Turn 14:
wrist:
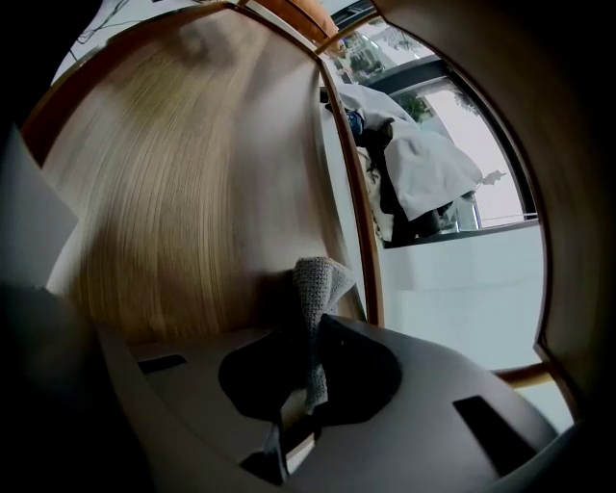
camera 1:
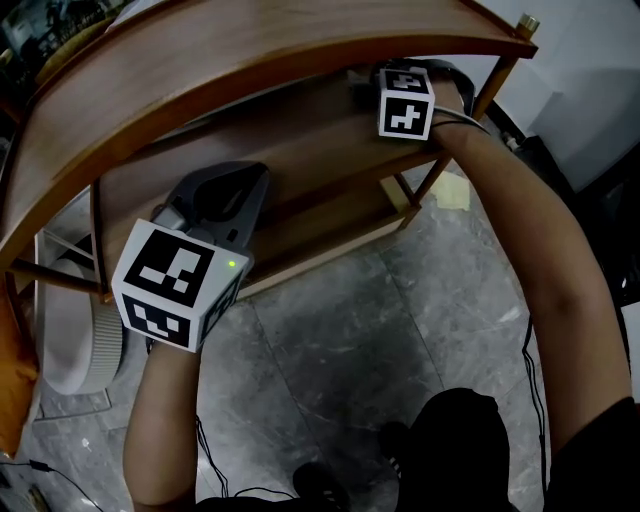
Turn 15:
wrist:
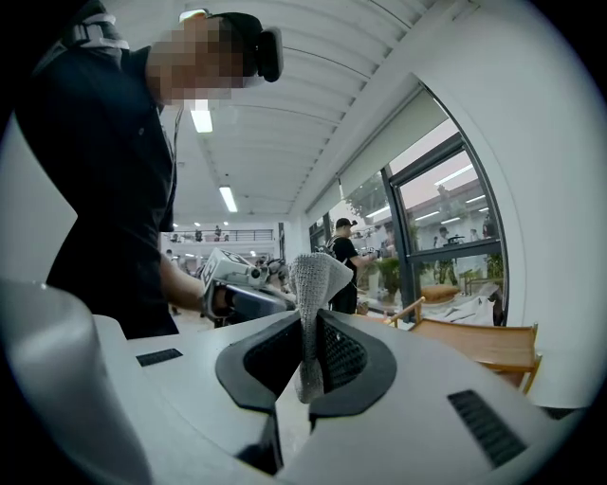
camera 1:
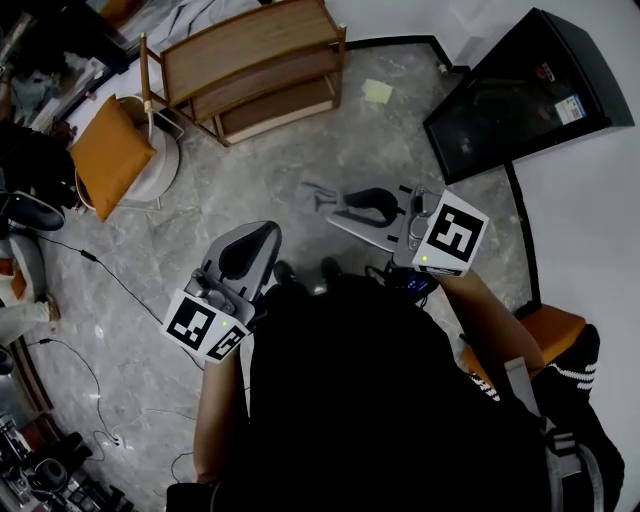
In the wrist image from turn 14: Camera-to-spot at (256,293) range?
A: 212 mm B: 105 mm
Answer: B
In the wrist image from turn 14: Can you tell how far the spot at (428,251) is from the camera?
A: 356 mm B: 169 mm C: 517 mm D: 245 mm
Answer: D
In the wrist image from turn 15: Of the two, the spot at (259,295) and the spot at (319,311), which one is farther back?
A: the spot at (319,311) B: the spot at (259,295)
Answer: B
